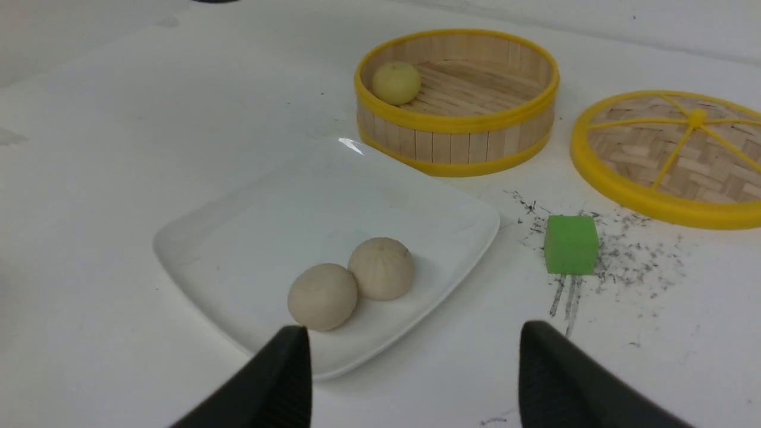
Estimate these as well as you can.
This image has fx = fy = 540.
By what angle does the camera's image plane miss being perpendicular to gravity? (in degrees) 51 degrees.
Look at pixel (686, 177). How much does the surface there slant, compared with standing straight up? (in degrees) 75 degrees.
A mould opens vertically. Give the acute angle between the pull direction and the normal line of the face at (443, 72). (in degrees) 5 degrees.
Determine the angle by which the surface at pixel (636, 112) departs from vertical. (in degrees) 76 degrees.
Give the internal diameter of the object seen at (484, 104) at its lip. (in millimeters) 213mm.
